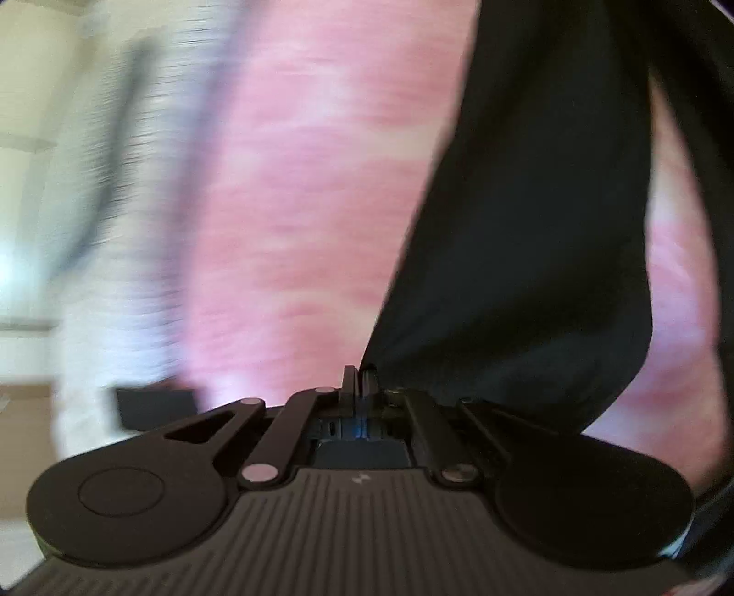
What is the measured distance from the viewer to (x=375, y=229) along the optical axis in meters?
0.282

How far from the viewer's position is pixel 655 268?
0.158m

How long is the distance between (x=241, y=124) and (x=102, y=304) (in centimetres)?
33.8

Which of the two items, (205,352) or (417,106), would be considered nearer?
(417,106)

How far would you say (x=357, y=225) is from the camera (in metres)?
0.293

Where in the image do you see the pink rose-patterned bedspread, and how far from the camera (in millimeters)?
(312, 183), 326 millimeters

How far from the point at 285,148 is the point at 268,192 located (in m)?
0.053

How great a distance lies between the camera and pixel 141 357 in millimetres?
395

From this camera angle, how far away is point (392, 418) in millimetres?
103

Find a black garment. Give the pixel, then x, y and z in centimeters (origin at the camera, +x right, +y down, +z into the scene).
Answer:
(542, 220), at (9.4, -4.3, 16.4)

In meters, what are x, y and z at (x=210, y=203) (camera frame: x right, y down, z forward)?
(-0.207, -0.131, 0.420)

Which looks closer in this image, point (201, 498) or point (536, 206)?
point (201, 498)

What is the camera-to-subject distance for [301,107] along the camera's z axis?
1.135 feet

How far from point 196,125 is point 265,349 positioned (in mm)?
303

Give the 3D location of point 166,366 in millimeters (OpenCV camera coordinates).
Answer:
(-275, 91, 418)

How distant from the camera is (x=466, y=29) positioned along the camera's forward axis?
0.775ft

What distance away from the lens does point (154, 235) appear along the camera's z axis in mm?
379

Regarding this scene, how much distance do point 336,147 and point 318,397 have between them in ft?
0.900

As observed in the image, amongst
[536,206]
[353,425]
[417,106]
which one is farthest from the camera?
[417,106]
